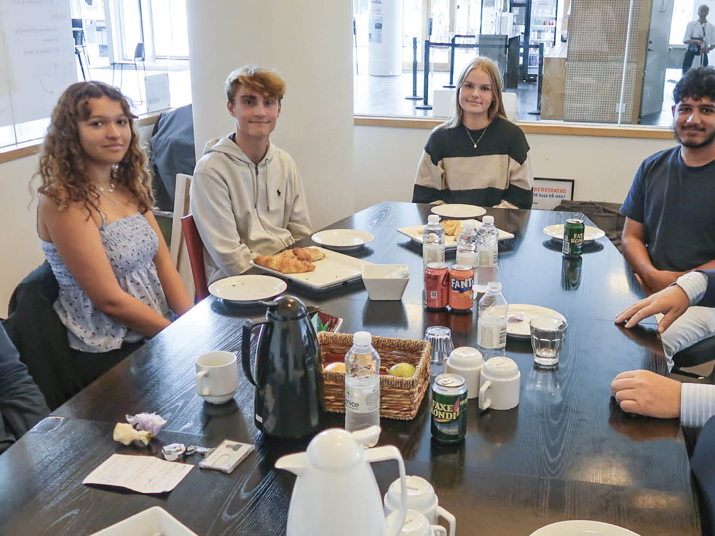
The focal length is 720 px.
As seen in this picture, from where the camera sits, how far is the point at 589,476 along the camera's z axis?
47.8 inches

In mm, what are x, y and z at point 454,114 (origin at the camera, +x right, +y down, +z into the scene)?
(495, -781, 3627)

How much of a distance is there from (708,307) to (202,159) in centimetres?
194

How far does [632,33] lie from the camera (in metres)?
4.62

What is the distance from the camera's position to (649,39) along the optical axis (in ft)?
15.1

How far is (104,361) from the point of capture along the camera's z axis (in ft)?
7.40

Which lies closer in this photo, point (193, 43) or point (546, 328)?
point (546, 328)

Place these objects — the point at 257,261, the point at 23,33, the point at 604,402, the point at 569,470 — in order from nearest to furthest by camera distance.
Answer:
the point at 569,470 → the point at 604,402 → the point at 257,261 → the point at 23,33

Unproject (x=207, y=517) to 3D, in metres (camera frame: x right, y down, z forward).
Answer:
(-0.23, 0.39, 1.12)

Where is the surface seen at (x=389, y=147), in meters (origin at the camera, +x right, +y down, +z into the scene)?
(0.23, -0.84, 5.04)

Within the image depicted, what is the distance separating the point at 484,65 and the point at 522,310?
5.97 feet

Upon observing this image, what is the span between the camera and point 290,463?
88cm

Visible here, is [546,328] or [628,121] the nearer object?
[546,328]

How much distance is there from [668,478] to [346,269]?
1.32 m

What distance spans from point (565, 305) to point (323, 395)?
964 millimetres

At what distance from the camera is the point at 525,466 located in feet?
4.08

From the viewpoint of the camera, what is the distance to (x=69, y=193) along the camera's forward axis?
2202 millimetres

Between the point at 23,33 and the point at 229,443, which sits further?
the point at 23,33

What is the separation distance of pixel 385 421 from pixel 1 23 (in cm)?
302

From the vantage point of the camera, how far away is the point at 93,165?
2.35 meters

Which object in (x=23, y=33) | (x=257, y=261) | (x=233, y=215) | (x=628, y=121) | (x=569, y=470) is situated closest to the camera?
(x=569, y=470)

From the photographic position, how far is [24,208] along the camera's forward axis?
3.58m

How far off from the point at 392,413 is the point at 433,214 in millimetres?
1822
